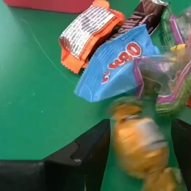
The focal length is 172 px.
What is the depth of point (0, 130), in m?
0.128
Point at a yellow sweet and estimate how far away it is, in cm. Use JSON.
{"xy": [140, 143], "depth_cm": 9.7}
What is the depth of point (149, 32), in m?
0.160
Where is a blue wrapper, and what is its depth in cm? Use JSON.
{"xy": [117, 65], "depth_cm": 11.4}
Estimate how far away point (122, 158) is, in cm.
10.2
